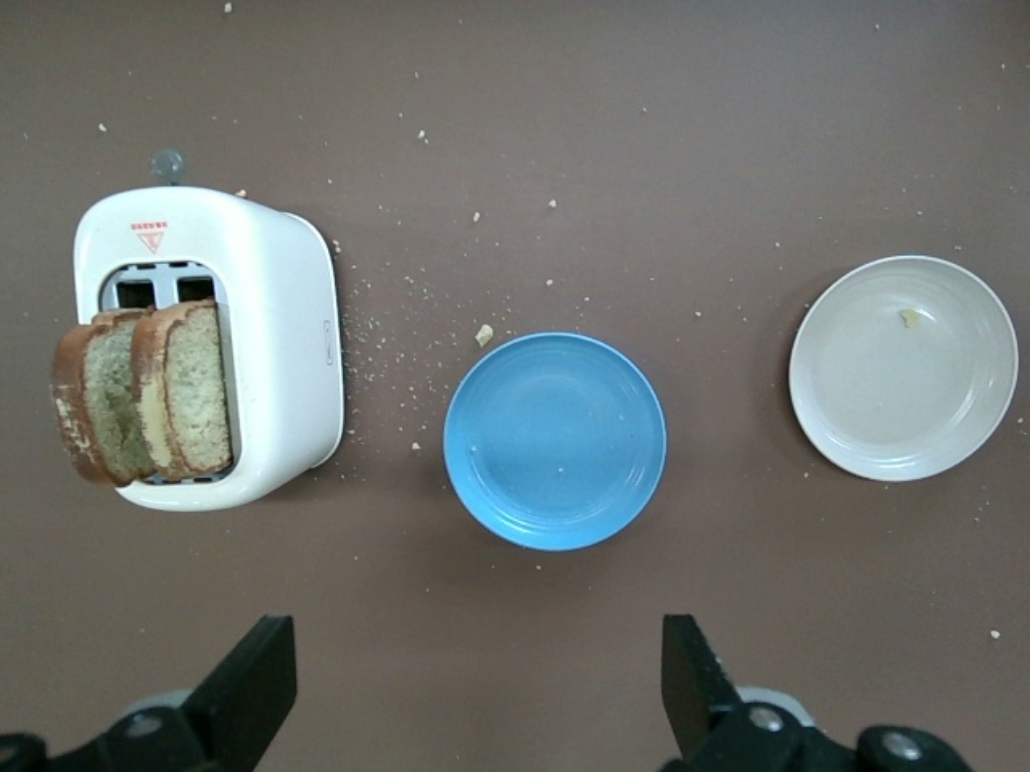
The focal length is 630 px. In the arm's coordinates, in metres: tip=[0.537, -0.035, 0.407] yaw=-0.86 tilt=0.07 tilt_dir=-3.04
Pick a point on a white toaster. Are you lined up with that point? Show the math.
White toaster: at (158, 248)
Going straight down, the gripper lands at: (528, 394)
Offset right in the image ≈ -0.236 m
Offset up in the image ≈ 0.125 m
Image right, in the arm's axes = (cos(yaw), sin(yaw)) = (cos(-0.86), sin(-0.86)) = (0.652, -0.758)
Image up, in the arm's axes = (-sin(yaw), cos(yaw)) = (0.758, 0.652)
Move = offset right × image right + offset up × image up = -0.236 × (0.652, -0.758) + 0.125 × (0.758, 0.652) = (-0.059, 0.260) m
New position = tip + move = (0.537, -0.035) + (-0.059, 0.260) = (0.478, 0.225) m
Length of the move = √((-0.059)² + 0.260²) = 0.267 m
Lined up (within 0.02 m)? 0.267 ≥ 0.02, so no
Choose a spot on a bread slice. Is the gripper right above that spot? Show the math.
Bread slice: at (177, 349)
Going straight down, the gripper lands at: (528, 394)
Offset right in the image ≈ -0.198 m
Offset up in the image ≈ 0.061 m
Image right, in the arm's axes = (cos(yaw), sin(yaw)) = (cos(-0.86), sin(-0.86)) = (0.652, -0.758)
Image up, in the arm's axes = (-sin(yaw), cos(yaw)) = (0.758, 0.652)
Move = offset right × image right + offset up × image up = -0.198 × (0.652, -0.758) + 0.061 × (0.758, 0.652) = (-0.083, 0.190) m
New position = tip + move = (0.537, -0.035) + (-0.083, 0.190) = (0.454, 0.155) m
Length of the move = √((-0.083)² + 0.190²) = 0.207 m
Lined up (within 0.02 m)? 0.207 ≥ 0.02, so no
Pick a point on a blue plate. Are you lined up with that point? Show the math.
Blue plate: at (556, 425)
Going straight down, the gripper lands at: (528, 394)
Offset right in the image ≈ 0.026 m
Offset up in the image ≈ -0.029 m
Image right, in the arm's axes = (cos(yaw), sin(yaw)) = (cos(-0.86), sin(-0.86)) = (0.652, -0.758)
Image up, in the arm's axes = (-sin(yaw), cos(yaw)) = (0.758, 0.652)
Move = offset right × image right + offset up × image up = 0.026 × (0.652, -0.758) + (-0.029) × (0.758, 0.652) = (-0.005, -0.039) m
New position = tip + move = (0.537, -0.035) + (-0.005, -0.039) = (0.532, -0.074) m
Length of the move = √((-0.005)² + (-0.039)²) = 0.039 m
Lined up (within 0.02 m)? 0.039 ≥ 0.02, so no
